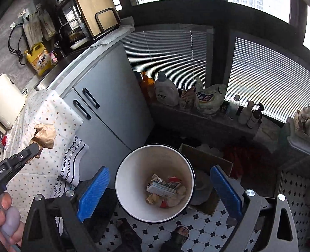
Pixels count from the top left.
Prompt: Would you say the bin at 138,170 is behind the spot at pixel 138,44, depth-wise, from the camera's view?
Response: no

Prompt: Find the distance between the cardboard box at 205,160 and the camera. A rough figure will do.
Response: roughly 647 millimeters

Prompt: Can you tell me which is farther away, the cabinet at 117,103 or the spot at pixel 170,218?
Response: the cabinet at 117,103

Prompt: What is the Euclidean distance between the cabinet at 117,103 and the bin at 138,170? A rough figure will do.
Response: roughly 379 millimeters

Prompt: How far away does the tiled floor at 212,229 sit from the point where this was shot? A rough figure will do.
Response: roughly 671 millimeters

Prompt: From where the camera stands, is the spot at pixel 50,152 or the spot at pixel 174,187 closer?
Response: the spot at pixel 50,152

Prompt: Has the spot at pixel 99,56 got more than 200 millimeters of space between it and the camera?
Response: yes

Prompt: What's the range from the camera to the spot at pixel 82,107? A rough figure will do.
Response: roughly 460 millimeters

